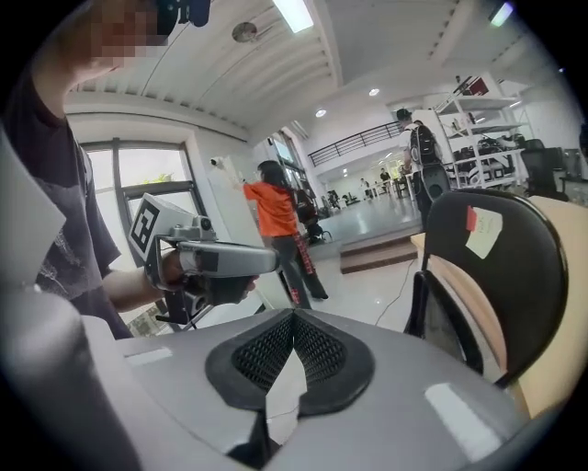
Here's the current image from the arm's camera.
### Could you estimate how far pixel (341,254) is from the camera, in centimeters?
~211.8 cm.

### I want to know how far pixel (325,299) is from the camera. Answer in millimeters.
~1495 mm.

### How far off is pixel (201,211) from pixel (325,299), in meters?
~1.824 m.

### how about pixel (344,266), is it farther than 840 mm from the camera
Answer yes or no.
Yes.

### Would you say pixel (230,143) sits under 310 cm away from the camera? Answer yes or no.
Yes.

